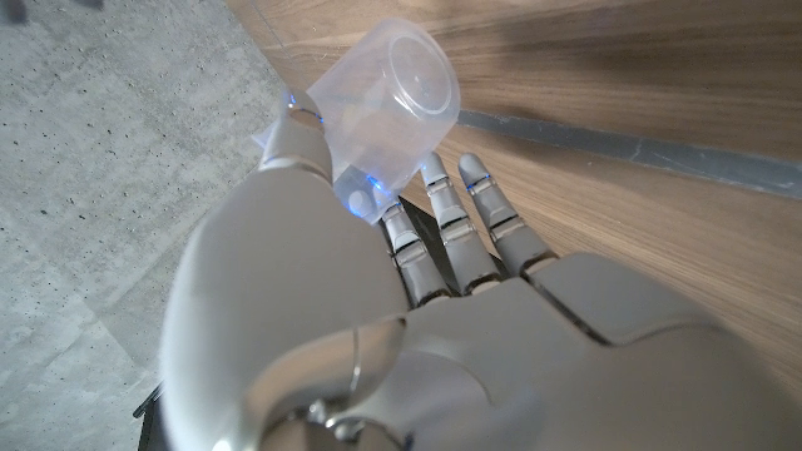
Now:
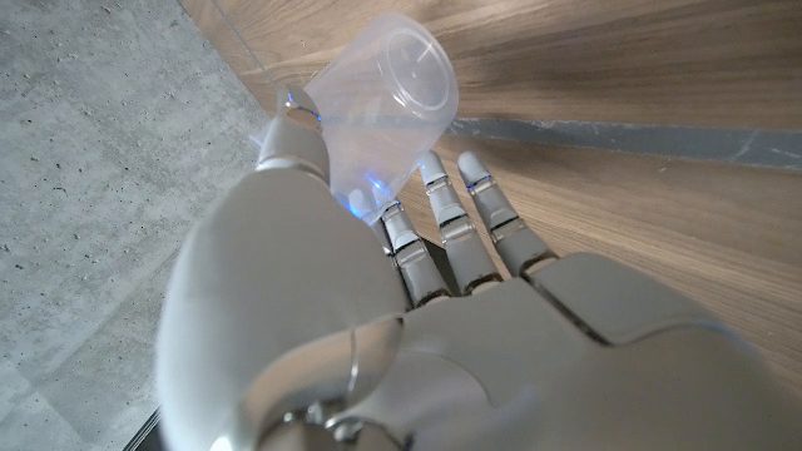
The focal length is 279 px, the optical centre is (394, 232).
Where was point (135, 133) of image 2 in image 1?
[171, 103]
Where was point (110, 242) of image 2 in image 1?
[152, 200]
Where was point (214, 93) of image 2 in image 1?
[239, 66]
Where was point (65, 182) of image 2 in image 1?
[115, 146]
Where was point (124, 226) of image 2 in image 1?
[163, 186]
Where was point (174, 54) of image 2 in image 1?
[203, 28]
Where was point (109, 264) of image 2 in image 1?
[152, 220]
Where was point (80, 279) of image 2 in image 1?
[129, 231]
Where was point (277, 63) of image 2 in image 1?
[294, 42]
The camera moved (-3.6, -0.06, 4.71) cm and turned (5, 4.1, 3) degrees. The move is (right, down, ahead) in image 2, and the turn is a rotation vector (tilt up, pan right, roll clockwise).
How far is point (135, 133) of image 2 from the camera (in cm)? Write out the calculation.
Same point in image 1: (171, 103)
Lens distortion: small, but non-square pixels can throw off triangulation
Estimated depth ≈ 59.5 cm
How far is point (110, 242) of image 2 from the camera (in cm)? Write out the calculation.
Same point in image 1: (152, 200)
Lens distortion: small
Without the rotation = (152, 200) rotated by (-5, -4.1, -3) degrees = (115, 237)
Shift in x = 115 − 110 = 5 px, too small to triangulate
Estimated depth ≈ 61.9 cm
